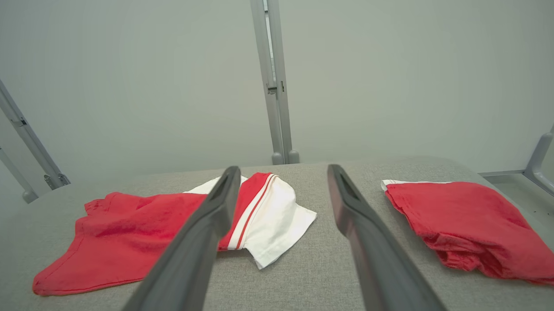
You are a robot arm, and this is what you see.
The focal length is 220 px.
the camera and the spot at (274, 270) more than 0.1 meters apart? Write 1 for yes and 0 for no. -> 1
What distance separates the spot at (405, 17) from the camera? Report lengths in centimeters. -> It's 52.3 centimeters away.
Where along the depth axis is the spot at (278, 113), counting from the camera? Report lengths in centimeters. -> Maybe 63.0 centimeters.
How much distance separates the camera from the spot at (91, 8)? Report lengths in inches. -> It's roughly 21.6 inches from the lens.
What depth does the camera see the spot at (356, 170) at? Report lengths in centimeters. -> The camera is 45.4 centimeters from the spot at (356, 170).
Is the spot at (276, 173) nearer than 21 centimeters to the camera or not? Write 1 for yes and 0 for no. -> 0
